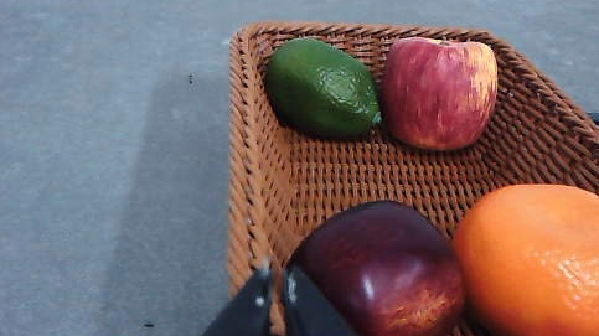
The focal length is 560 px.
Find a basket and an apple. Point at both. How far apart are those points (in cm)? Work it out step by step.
Basket: at (290, 179), depth ≈ 33.2 cm
Apple: at (437, 83), depth ≈ 33.0 cm
Difference across the image ≈ 10.2 cm
Depth difference = 33.2 - 33.0 = 0.2 cm
Distance = √(difference across the image² + depth difference²) = √(10.2² + 0.2²) = 10.2 cm
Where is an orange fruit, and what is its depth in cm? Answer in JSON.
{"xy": [561, 268], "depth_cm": 20.7}
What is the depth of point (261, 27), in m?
0.39
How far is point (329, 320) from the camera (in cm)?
10.1
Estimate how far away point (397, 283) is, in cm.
19.7
